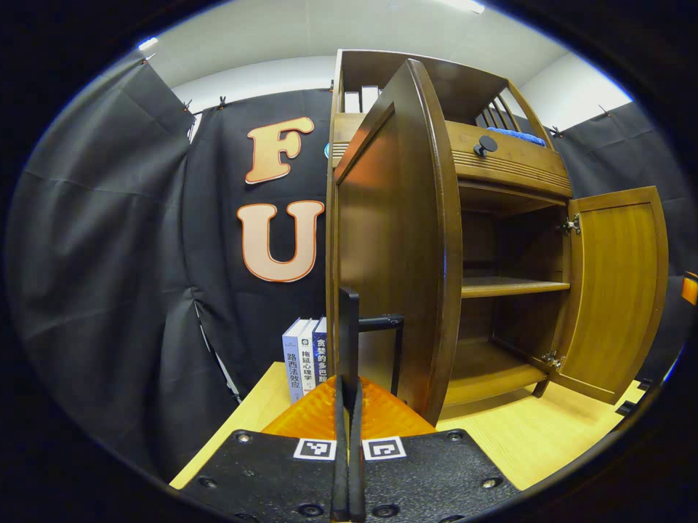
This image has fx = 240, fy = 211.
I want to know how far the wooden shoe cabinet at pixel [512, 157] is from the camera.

357 millimetres

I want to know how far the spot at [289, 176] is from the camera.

811 millimetres

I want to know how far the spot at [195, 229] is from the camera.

794 millimetres

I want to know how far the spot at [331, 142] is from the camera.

376 millimetres

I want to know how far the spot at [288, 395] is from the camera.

558 millimetres

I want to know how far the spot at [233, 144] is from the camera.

816 millimetres

